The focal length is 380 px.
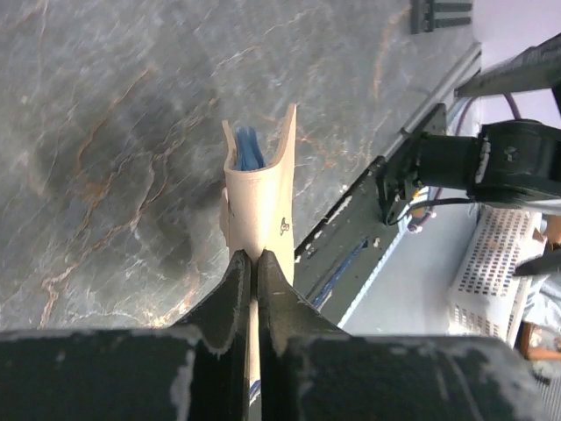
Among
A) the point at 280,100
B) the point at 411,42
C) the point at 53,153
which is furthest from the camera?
the point at 411,42

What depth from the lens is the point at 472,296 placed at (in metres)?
0.693

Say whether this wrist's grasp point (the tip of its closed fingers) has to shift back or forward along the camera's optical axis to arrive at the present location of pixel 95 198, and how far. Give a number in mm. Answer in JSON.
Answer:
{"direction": "forward", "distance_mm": 27}

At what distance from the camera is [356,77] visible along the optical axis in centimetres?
34.6

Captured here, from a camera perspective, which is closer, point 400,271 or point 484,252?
point 400,271

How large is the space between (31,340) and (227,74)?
0.710 feet

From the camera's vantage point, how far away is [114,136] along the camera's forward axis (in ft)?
0.586

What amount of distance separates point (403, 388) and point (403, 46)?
445 millimetres

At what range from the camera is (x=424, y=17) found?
1.366 feet

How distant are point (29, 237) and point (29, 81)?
65 mm

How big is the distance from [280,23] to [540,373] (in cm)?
414.7

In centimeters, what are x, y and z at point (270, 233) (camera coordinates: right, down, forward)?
(-0.4, 0.8, 13.3)

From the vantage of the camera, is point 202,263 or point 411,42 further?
point 411,42

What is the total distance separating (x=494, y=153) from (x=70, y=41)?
0.390 meters

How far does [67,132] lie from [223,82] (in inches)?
3.83

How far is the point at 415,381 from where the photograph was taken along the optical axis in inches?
1.25

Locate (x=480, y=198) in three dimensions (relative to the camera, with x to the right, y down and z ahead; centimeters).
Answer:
(20.9, -1.2, 40.7)

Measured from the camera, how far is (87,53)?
0.532 ft

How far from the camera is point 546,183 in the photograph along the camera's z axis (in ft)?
1.223

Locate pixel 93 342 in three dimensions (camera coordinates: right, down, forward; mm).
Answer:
(-17, 12, 33)

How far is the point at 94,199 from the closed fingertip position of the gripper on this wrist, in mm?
87

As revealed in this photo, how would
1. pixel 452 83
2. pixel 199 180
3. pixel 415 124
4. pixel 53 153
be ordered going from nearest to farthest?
pixel 53 153, pixel 199 180, pixel 415 124, pixel 452 83

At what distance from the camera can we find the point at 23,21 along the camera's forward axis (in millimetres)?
142

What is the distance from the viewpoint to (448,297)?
0.727 meters

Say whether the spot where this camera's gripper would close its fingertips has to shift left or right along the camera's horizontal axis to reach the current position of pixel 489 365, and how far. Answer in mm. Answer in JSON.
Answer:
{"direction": "right", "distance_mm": 28}

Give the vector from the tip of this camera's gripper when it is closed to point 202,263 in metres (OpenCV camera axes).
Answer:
(-0.040, 0.015, 0.089)

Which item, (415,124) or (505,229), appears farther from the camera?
(505,229)
